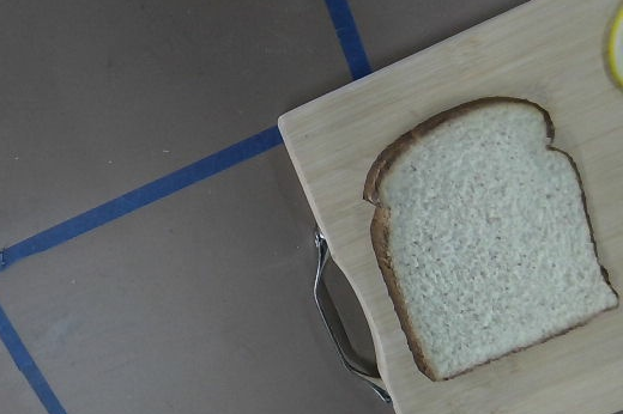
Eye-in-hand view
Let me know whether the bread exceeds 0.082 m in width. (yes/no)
yes
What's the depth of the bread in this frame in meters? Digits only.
0.284
